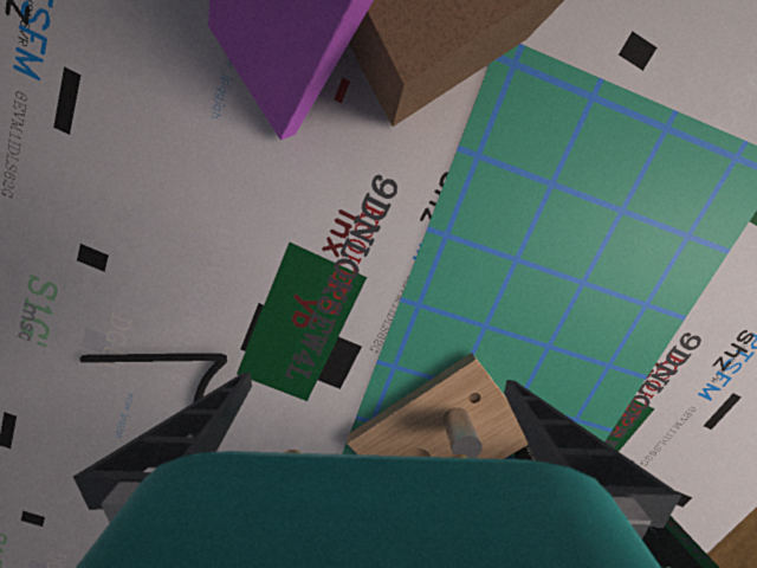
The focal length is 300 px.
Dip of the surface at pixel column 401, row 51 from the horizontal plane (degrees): 0 deg
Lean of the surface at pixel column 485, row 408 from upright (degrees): 90 deg
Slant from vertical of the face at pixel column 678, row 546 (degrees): 0 deg
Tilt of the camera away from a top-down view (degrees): 16 deg
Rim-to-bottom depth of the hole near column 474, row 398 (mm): 4 millimeters
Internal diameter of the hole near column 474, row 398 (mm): 10 millimeters
